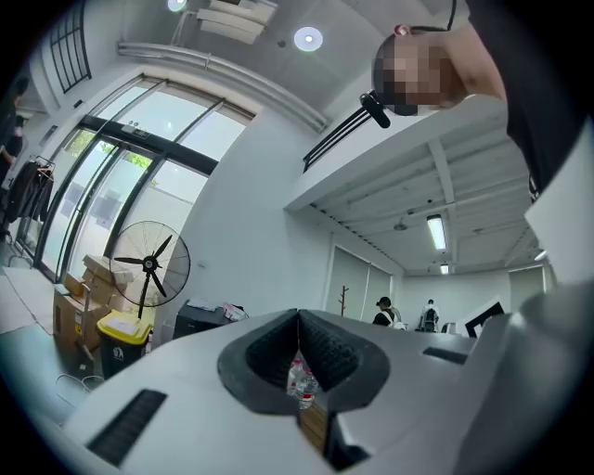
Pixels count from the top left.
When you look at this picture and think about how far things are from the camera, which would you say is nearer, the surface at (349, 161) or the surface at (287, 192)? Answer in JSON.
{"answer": "surface at (349, 161)"}
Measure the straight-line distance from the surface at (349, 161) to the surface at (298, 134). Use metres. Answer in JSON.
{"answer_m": 2.42}
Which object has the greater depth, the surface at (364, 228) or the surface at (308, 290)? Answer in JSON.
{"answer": "surface at (364, 228)"}
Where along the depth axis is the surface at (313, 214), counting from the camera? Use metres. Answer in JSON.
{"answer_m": 2.61}
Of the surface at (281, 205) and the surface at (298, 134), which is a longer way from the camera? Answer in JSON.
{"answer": "surface at (298, 134)"}
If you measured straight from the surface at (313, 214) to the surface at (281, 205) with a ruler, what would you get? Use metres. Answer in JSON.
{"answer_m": 0.64}
